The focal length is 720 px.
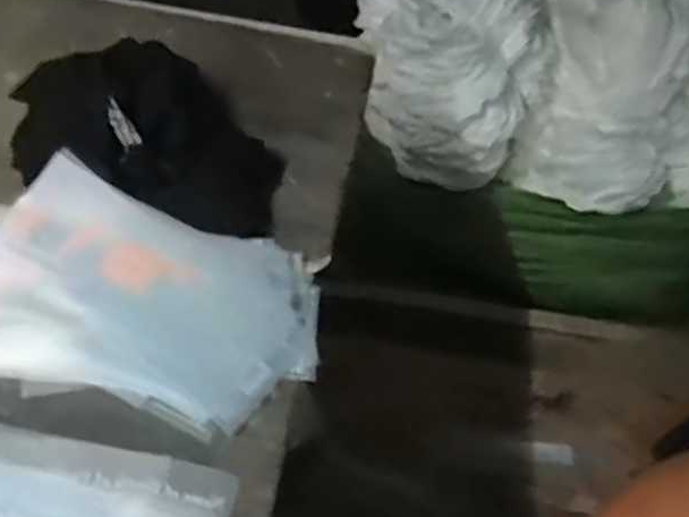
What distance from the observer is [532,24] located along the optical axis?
1384 millimetres

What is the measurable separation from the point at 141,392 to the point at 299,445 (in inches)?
29.58

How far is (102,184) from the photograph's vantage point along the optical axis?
0.675 meters

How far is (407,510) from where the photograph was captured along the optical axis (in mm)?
1321

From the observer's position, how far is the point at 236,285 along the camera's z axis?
64.4cm

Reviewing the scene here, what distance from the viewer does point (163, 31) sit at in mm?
922

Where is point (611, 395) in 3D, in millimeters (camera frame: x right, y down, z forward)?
(606, 309, 1642)

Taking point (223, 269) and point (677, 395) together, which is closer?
point (223, 269)

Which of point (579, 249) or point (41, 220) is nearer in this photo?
point (41, 220)

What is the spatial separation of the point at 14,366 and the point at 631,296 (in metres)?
1.504

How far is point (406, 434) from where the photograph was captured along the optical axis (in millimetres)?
1388

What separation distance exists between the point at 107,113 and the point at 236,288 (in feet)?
0.658

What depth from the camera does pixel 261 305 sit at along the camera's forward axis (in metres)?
0.638

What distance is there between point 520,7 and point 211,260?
94.5 centimetres

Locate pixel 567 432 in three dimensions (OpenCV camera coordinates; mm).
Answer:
(477, 372, 1549)

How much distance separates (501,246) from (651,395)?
18.90 inches

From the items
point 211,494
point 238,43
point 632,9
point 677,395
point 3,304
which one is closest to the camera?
point 211,494

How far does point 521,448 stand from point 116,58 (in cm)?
115.4

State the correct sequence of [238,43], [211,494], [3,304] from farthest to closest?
[238,43] > [3,304] > [211,494]

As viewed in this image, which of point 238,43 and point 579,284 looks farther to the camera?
point 579,284

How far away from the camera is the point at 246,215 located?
0.704 meters

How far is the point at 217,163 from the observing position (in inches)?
28.14

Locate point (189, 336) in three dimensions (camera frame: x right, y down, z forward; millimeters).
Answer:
(-128, 64, 601)
